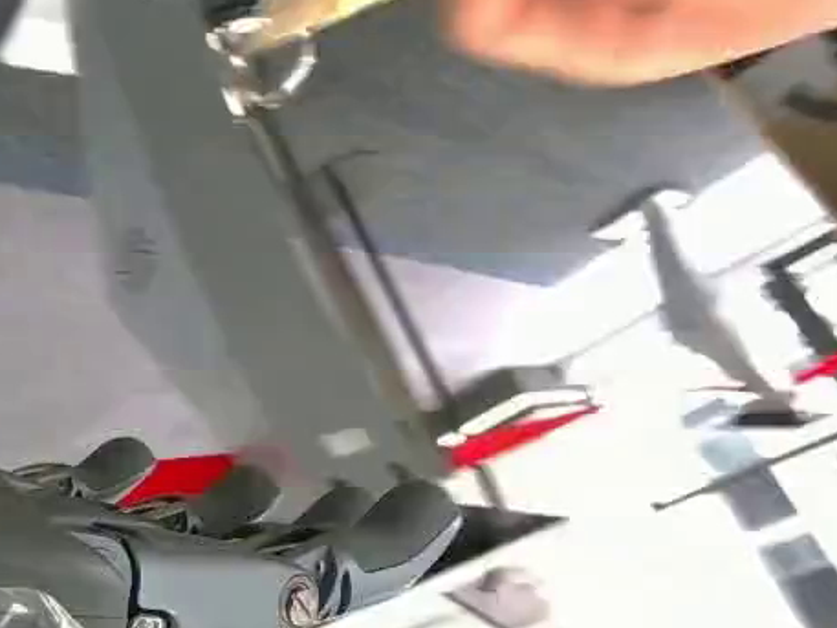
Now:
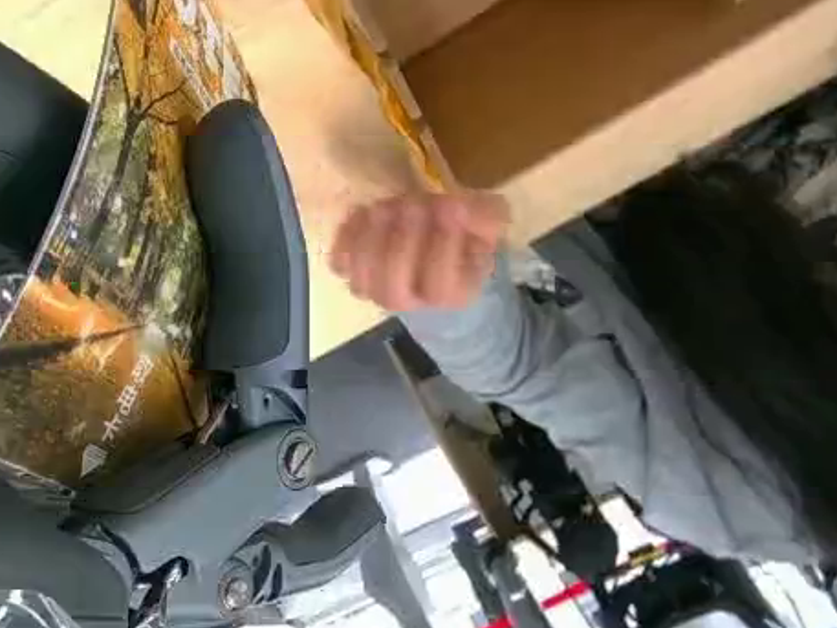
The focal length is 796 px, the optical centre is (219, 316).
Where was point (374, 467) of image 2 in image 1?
[666, 202]
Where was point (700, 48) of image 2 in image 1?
out of view
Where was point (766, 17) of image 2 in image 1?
out of view
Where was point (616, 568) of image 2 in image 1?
out of view
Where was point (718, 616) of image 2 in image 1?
out of view
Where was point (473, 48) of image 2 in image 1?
out of view
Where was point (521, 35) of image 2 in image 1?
out of view
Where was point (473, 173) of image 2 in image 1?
out of view
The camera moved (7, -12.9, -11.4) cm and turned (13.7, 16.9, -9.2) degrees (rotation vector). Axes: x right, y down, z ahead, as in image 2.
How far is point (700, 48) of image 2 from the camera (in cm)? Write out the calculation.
Same point in image 1: out of view, so can't triangulate
Depth by eye: about 23.7 cm
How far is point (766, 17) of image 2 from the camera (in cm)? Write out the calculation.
Same point in image 1: out of view, so can't triangulate
Depth by eye: about 23.1 cm
